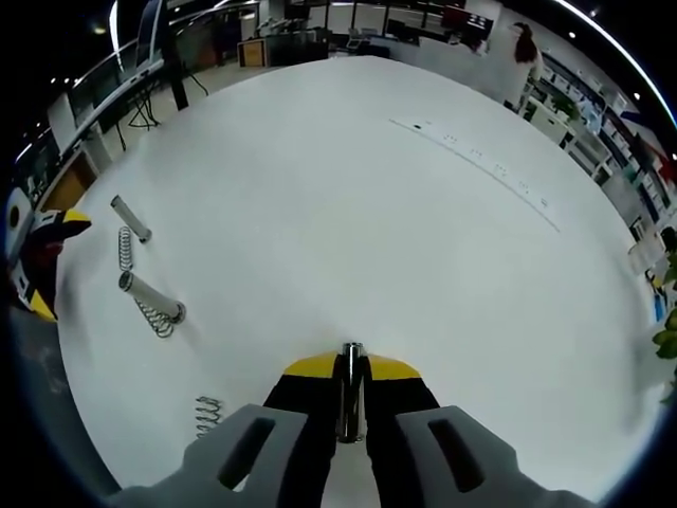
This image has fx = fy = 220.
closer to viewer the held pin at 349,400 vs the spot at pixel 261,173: The held pin at 349,400
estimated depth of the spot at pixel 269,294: 13.9 cm
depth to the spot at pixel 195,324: 12.3 cm
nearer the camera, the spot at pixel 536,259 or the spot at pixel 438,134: The spot at pixel 536,259
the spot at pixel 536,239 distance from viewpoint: 18.6 cm
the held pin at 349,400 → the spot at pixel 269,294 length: 8.3 cm
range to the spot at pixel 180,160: 21.4 cm
